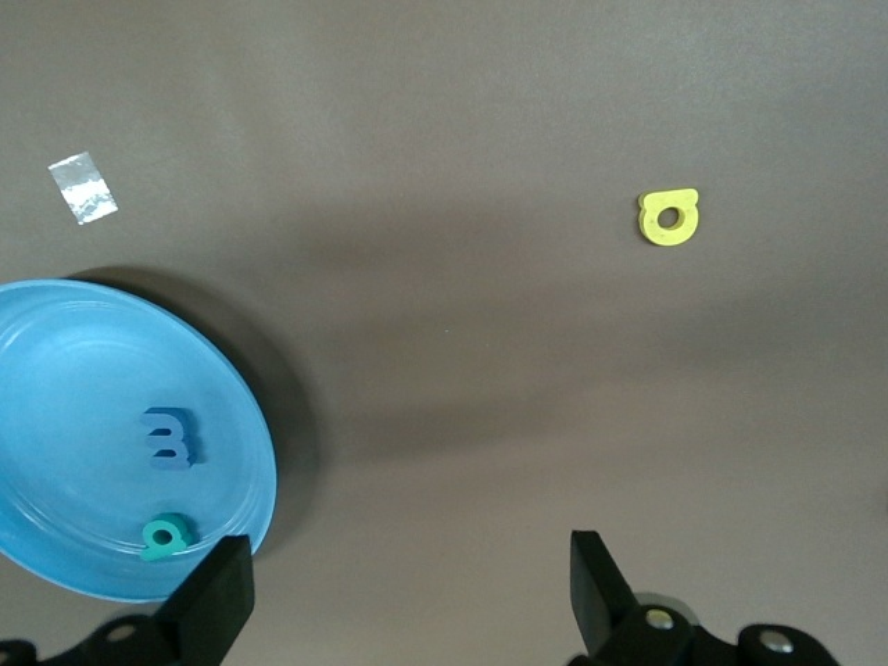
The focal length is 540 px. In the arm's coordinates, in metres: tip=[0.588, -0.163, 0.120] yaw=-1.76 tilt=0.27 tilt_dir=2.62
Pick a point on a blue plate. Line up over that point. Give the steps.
Blue plate: at (93, 357)
Where the gripper would land: (449, 376)
Offset right in the picture ~ -0.194 m
Offset up in the picture ~ 0.011 m
Picture right, in the arm's axes = (cos(yaw), sin(yaw)) = (cos(-1.76), sin(-1.76)) = (-0.188, -0.982)
Picture up, in the arm's axes = (-sin(yaw), cos(yaw)) = (0.982, -0.188)
Move = offset right * picture right + offset up * picture up = -0.194 * (-0.188, -0.982) + 0.011 * (0.982, -0.188) = (0.047, 0.188) m
Goal = tip + move = (0.588, -0.163) + (0.047, 0.188) = (0.635, 0.025) m
Length of the move = sqrt(0.047**2 + 0.188**2) = 0.194 m
Lined up to begin with (within 0.02 m)? 0.194 >= 0.02, so no
